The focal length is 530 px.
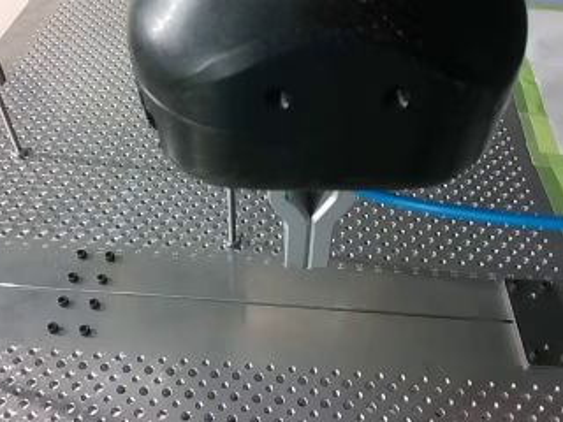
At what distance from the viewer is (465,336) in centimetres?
52.3

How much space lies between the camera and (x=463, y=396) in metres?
0.481

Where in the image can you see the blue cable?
(504,213)

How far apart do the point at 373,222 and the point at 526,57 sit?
482mm

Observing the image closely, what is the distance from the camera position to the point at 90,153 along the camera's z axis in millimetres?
679

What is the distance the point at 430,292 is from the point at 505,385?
0.112 meters

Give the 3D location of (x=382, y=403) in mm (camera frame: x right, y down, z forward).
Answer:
(89, 170, 470)

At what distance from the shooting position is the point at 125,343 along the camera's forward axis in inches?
19.57

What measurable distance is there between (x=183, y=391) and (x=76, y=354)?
0.358 ft

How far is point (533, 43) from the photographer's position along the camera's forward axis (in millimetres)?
933

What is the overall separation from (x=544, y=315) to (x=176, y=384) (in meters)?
0.367

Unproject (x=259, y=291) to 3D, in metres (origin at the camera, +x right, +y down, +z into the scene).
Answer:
(-0.023, 0.083, 0.548)

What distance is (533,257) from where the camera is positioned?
597 mm

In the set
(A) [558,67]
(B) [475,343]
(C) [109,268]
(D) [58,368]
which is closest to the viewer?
(D) [58,368]

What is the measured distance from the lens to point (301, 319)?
52.7cm

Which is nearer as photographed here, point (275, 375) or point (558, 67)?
point (275, 375)

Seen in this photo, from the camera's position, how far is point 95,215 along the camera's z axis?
0.609 metres

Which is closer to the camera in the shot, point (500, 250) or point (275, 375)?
point (275, 375)
